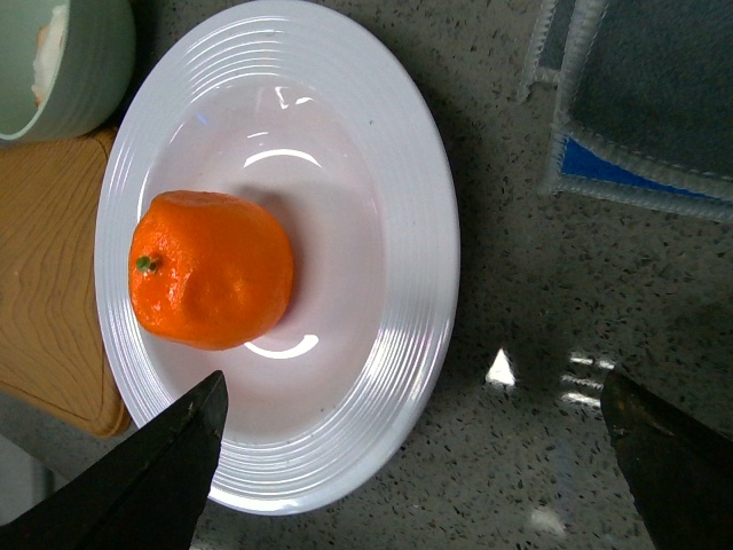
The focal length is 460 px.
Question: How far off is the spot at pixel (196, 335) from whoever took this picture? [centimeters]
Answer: 18.1

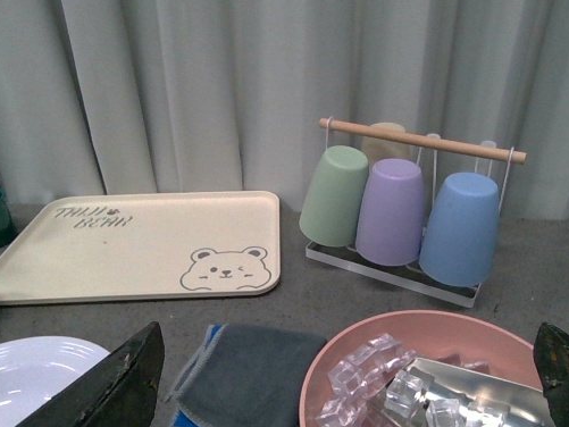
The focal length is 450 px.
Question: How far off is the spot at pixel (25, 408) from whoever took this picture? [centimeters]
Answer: 41.3

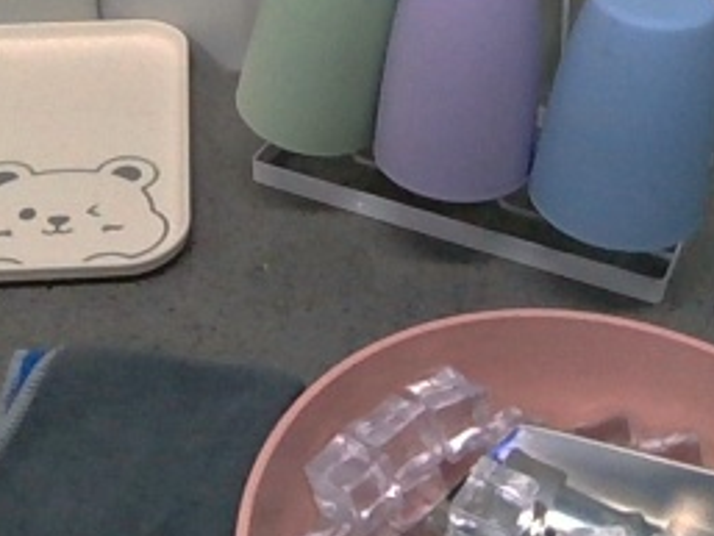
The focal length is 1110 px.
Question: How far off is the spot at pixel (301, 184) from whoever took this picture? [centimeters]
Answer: 60.9

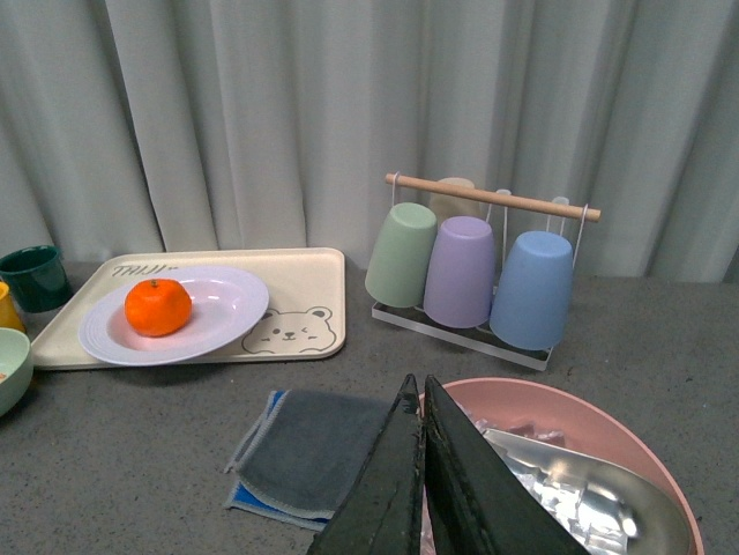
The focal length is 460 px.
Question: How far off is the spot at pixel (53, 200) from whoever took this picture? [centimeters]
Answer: 71.7

